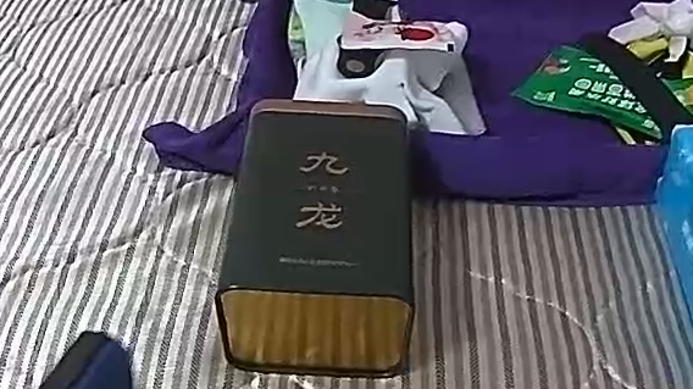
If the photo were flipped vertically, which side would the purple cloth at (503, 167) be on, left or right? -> right
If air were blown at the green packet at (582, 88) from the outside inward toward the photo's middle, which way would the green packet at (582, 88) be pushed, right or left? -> left
